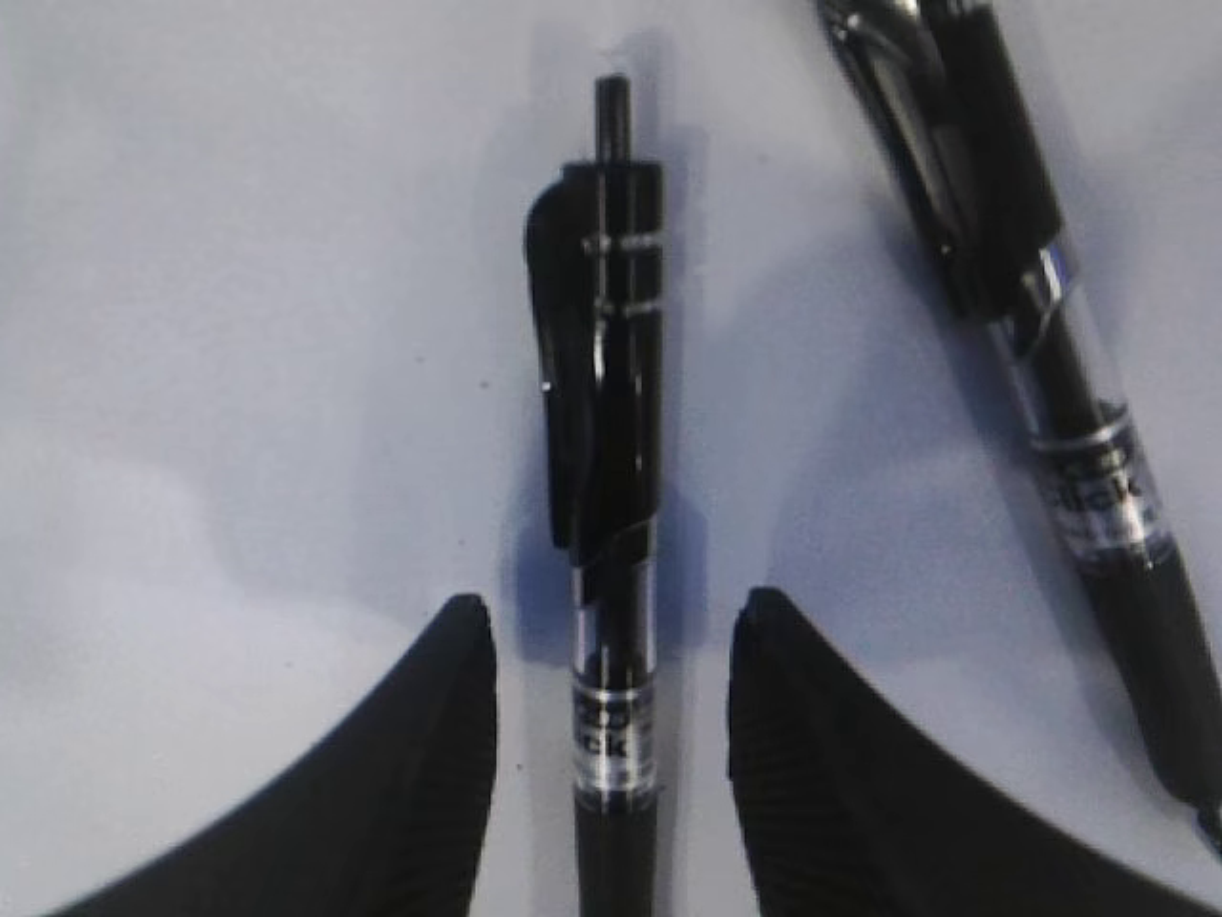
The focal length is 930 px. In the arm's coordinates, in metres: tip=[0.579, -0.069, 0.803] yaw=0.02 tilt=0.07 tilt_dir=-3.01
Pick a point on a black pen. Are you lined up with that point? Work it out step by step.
Black pen: at (610, 459)
Spot straight below the gripper: (605, 619)
Error right in the image ≈ 0.000 m
Error up in the image ≈ 0.023 m
Image right, in the arm's axes = (cos(yaw), sin(yaw)) = (cos(0.02), sin(0.02)) = (1.000, 0.020)
Image up, in the arm's axes = (-sin(yaw), cos(yaw)) = (-0.020, 1.000)
Move = error right · image right + error up · image up = 0.000 · (1.000, 0.020) + 0.023 · (-0.020, 1.000) = (0.000, 0.023) m
New position = tip + move = (0.579, -0.069) + (0.000, 0.023) = (0.579, -0.046) m
Distance to move = √(0.000² + 0.023²) = 0.023 m
Lined up (within 0.02 m)? 0.023 ≥ 0.02, so no
